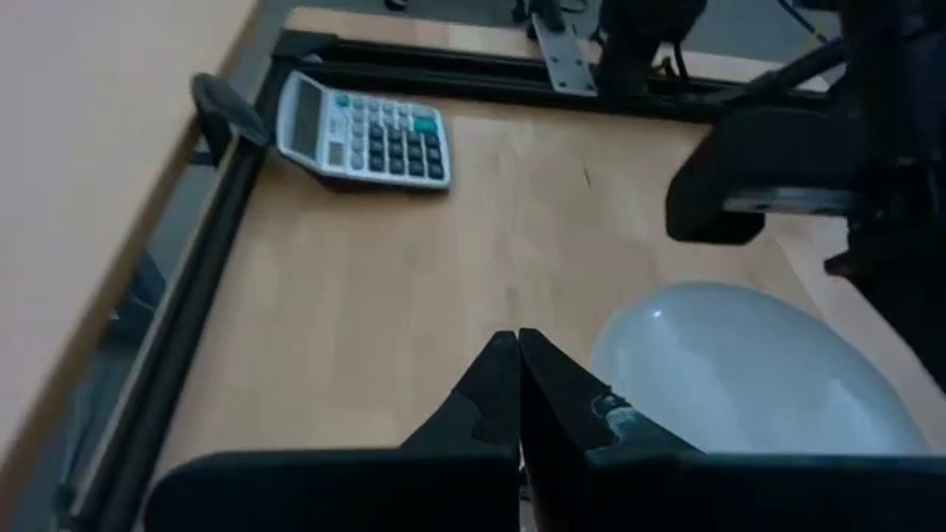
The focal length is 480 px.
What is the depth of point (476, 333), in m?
0.332
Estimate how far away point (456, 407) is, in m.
0.070
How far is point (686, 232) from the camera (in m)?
0.174
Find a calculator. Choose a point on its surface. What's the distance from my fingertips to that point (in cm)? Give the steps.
Where the fingertips would meet: pixel (520, 354), depth ~ 11.0 cm
Calculator: pixel (365, 139), depth ~ 41.1 cm
Ahead = object depth - fingertip depth = 41.1 - 11.0 = 30.1 cm
Right of the fingertips ~ -10.5 cm
Down from the fingertips ~ -13.2 cm
Total distance = sqrt(ahead**2 + right**2 + down**2) = sqrt(30.1**2 + (-10.5)**2 + (-13.2)**2) = 34.5 cm
